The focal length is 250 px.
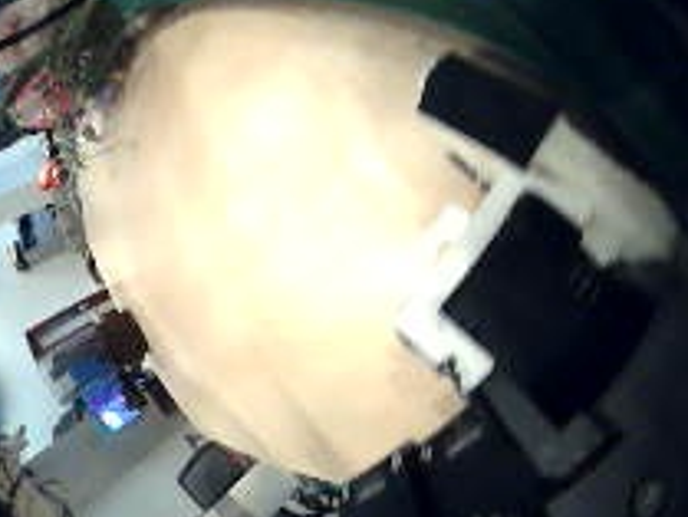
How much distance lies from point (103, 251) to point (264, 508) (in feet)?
2.025

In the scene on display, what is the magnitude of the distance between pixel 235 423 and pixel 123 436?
285.0 cm

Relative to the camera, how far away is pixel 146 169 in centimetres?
15.8

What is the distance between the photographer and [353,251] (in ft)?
0.301

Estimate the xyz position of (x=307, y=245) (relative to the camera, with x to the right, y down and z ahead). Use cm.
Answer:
(-1.5, -0.6, 10.2)

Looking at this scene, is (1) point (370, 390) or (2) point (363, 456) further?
(2) point (363, 456)

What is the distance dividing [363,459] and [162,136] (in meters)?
0.263

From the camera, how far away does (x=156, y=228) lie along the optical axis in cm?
18.1

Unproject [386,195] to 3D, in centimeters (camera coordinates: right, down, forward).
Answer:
(1.4, -2.0, 7.9)

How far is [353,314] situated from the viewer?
0.102m

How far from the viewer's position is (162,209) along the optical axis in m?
0.161

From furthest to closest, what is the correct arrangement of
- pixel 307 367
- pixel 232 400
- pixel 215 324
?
pixel 232 400
pixel 215 324
pixel 307 367

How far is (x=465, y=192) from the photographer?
6.6 cm

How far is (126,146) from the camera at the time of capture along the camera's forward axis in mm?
169

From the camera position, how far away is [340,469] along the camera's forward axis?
0.542 feet

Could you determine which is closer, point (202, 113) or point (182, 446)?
point (202, 113)

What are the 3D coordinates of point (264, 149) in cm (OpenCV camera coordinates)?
(-3.2, -4.6, 9.6)

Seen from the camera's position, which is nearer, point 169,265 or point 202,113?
point 202,113

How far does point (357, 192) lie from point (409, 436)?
122mm

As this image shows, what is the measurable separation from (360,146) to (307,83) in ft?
0.102

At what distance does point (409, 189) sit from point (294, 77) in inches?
2.29

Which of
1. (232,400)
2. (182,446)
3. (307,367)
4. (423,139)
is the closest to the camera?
(423,139)

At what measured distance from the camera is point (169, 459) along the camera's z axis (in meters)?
1.568
